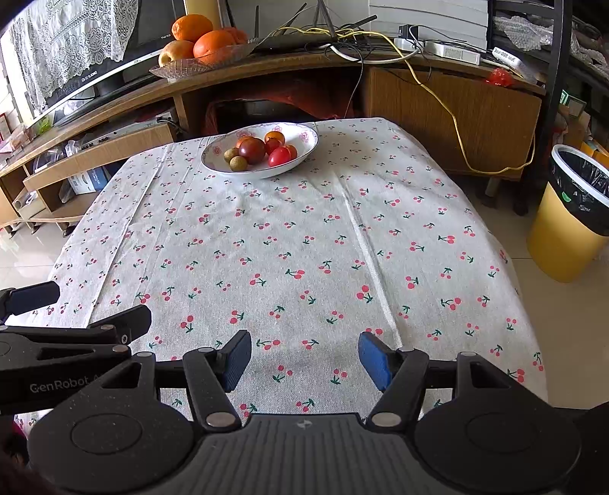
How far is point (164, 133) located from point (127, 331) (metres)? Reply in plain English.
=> It's about 0.516 m.
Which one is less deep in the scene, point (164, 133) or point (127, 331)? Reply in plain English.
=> Should be point (127, 331).
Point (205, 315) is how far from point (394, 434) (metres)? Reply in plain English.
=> I'd say 0.216 m.
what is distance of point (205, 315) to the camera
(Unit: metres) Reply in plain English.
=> The depth is 0.238 m.
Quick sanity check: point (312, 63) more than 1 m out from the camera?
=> No.
